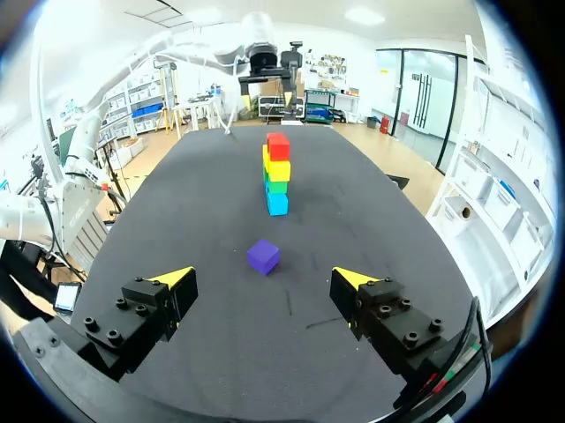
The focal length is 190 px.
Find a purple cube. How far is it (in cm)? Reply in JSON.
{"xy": [263, 256], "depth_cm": 22.6}
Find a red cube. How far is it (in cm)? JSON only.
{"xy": [277, 143], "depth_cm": 28.4}
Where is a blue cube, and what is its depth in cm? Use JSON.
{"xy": [277, 202], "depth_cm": 31.4}
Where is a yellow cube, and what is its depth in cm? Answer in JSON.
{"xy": [279, 169], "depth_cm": 29.0}
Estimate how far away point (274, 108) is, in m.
3.474
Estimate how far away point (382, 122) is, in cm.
375.7
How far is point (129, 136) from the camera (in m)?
3.544
